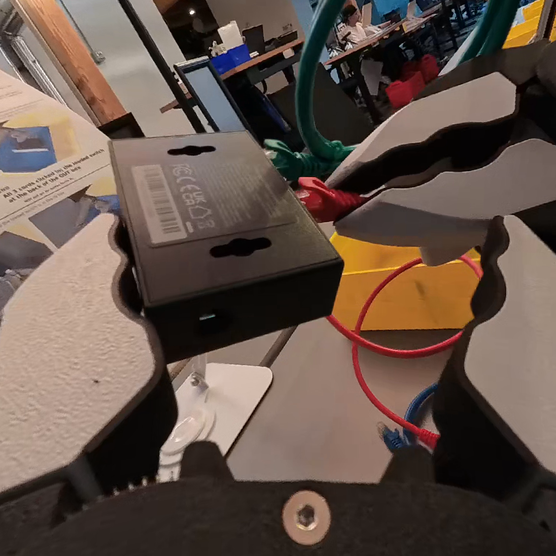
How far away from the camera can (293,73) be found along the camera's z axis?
3215 millimetres

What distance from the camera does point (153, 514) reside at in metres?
0.055

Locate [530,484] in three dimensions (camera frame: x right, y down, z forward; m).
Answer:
(0.037, 0.029, 0.059)

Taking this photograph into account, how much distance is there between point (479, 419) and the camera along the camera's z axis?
6.6cm

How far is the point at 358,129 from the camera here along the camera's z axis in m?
1.623

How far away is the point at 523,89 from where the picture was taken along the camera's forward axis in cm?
15.2

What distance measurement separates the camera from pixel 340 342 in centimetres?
55.0

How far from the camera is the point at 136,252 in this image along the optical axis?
0.350ft

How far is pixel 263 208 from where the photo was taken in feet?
0.410

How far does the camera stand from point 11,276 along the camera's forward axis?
0.394m

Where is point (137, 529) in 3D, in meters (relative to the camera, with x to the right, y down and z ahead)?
(-0.016, 0.029, 0.054)
